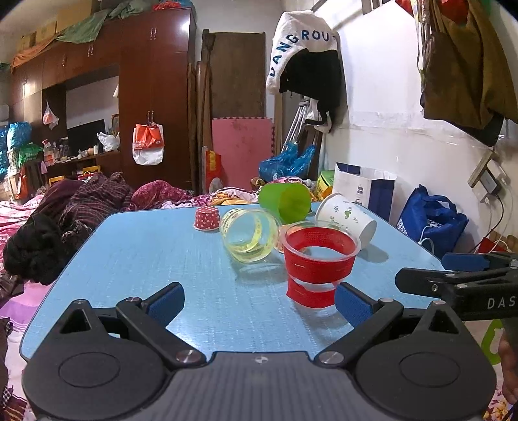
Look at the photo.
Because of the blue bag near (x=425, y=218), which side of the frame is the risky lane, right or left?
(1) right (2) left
(1) right
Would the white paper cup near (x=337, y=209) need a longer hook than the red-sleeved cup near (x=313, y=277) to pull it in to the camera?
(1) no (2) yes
(2) yes
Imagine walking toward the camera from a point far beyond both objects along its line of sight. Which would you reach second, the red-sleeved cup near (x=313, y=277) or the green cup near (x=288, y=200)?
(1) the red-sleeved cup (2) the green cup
(1) the red-sleeved cup
